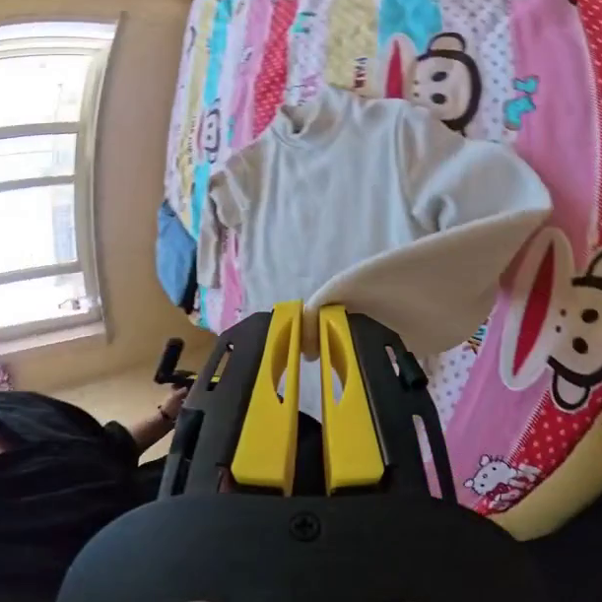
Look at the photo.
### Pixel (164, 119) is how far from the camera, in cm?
125.1

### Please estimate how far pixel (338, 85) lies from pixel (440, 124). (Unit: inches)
8.5

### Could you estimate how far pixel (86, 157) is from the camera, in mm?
1178

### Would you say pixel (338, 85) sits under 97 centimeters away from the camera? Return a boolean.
True

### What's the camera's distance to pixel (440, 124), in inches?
12.2

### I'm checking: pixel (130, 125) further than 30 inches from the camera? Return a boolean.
True

